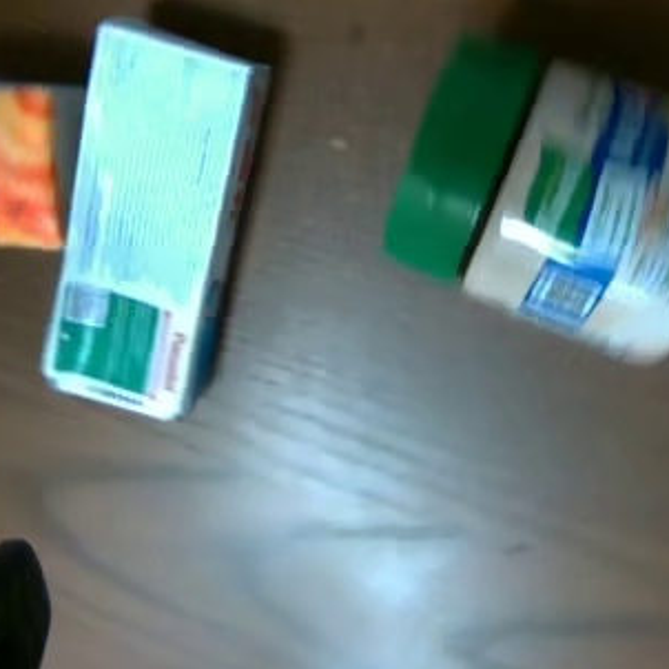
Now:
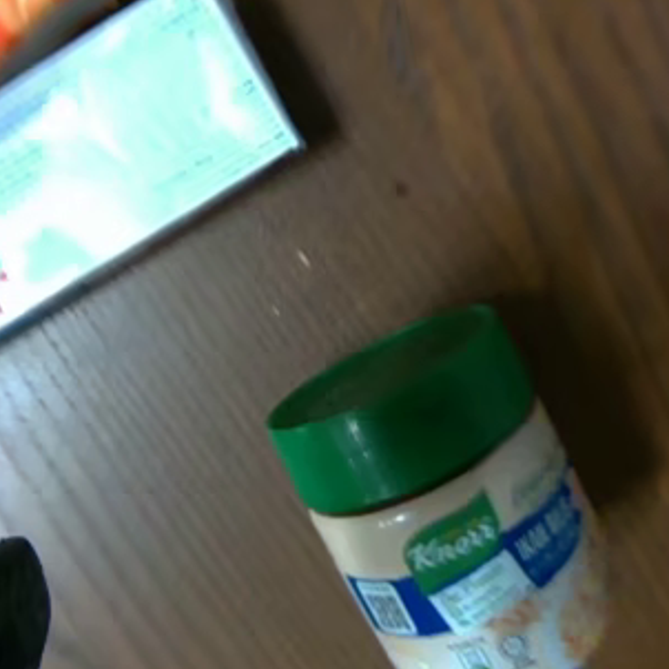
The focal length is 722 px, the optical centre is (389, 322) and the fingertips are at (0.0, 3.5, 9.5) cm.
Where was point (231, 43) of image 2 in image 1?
[161, 46]
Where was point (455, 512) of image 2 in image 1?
[538, 171]
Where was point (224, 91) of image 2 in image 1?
[181, 79]
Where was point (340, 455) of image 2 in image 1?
[433, 221]
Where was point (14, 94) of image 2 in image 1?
[81, 199]
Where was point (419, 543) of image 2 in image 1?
[534, 216]
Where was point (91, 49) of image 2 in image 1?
[91, 131]
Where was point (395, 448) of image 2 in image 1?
[456, 172]
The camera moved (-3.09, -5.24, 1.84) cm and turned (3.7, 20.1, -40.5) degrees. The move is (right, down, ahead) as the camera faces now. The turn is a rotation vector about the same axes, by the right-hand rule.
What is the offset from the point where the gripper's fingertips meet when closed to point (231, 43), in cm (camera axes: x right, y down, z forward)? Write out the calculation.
Match in image 1: (161, 46)
Lens distortion: small
Without the rotation = (161, 46) rotated by (-3.7, -20.1, 40.5) degrees = (136, -116)
Disparity in y = -116 - 43 = -159 px
Pixels from centre = -116 - 322 = -438 px
Depth = (focal length · move down - pixels from centre · move ahead) / disparity = (722 · (-5.24) - (-438) · 1.84) / (-159) = (-3783.28 - (-805.92)) / (-159) = -2977.36 / (-159) = 18.7 cm
Right of the camera = (x - centre x) · depth / focal length = (231 - 389) · 18.7 / 722 = -4.1 cm
Down from the camera = (y - centre y) · depth / focal length = (43 - 322) · 18.7 / 722 = -7.2 cm
Offset = (right, down, depth) - fingertips = (-4.1, -7.2, 18.7) - (0.0, 3.5, 9.5) = (-4.1, -10.7, 9.2) cm
Between the fingers? no
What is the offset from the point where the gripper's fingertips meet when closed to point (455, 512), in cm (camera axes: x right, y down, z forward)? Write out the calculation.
Match in image 1: (538, 171)
Lens distortion: small
Without the rotation = (538, 171) rotated by (-3.7, -20.1, 40.5) degrees = (347, 263)
Disparity in y = 263 - 512 = -249 px
Pixels from centre = 263 - 322 = -59 px
Depth = (focal length · move down - pixels from centre · move ahead) / disparity = (722 · (-5.24) - (-59) · 1.84) / (-249) = (-3783.28 - (-108.56)) / (-249) = -3674.72 / (-249) = 14.8 cm
Right of the camera = (x - centre x) · depth / focal length = (455 - 389) · 14.8 / 722 = 1.4 cm
Down from the camera = (y - centre y) · depth / focal length = (512 - 322) · 14.8 / 722 = 3.9 cm
Offset = (right, down, depth) - fingertips = (1.4, 3.9, 14.8) - (0.0, 3.5, 9.5) = (1.4, 0.4, 5.3) cm
Between the fingers? no
